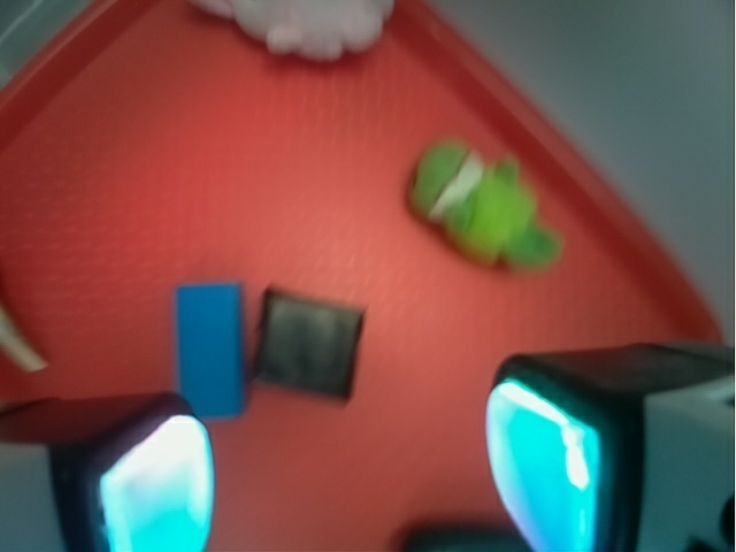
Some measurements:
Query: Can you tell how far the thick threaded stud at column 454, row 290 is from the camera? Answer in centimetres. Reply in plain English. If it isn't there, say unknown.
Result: unknown
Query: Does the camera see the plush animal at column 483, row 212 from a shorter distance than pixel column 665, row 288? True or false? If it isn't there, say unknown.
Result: True
